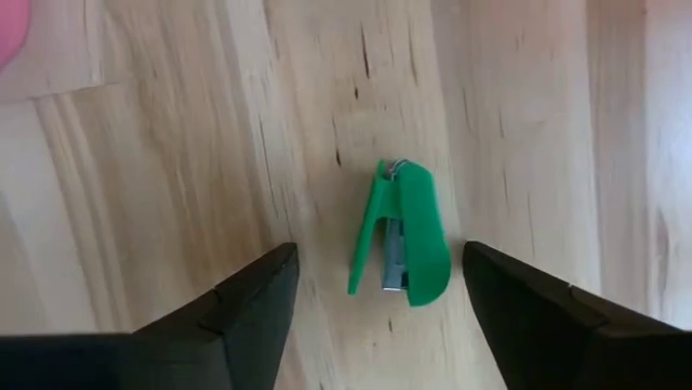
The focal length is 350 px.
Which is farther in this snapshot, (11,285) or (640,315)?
(11,285)

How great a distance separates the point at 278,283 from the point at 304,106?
0.051m

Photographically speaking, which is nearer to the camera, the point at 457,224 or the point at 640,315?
the point at 640,315

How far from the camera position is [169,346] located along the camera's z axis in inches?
1.70

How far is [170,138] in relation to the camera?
10.3cm

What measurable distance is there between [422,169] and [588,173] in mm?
54

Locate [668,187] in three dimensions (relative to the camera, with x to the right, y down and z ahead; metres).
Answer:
(0.101, -0.002, 0.111)

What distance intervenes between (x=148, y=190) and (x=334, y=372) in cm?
8.4

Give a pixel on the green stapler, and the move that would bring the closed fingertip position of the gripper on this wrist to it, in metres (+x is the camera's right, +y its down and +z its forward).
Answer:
[403,232], offset (0.004, -0.008, -0.009)

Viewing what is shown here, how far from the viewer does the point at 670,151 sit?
108 millimetres

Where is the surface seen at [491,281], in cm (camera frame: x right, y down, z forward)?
(3.5, 2.2, 8.8)

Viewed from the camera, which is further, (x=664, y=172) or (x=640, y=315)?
(x=664, y=172)

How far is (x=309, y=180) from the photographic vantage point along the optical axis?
0.349 feet

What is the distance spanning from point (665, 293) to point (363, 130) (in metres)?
0.116

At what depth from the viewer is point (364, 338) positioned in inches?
4.58

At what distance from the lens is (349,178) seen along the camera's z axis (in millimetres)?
107

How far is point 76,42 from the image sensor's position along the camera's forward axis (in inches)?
3.84

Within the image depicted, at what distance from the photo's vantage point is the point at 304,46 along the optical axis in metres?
0.100
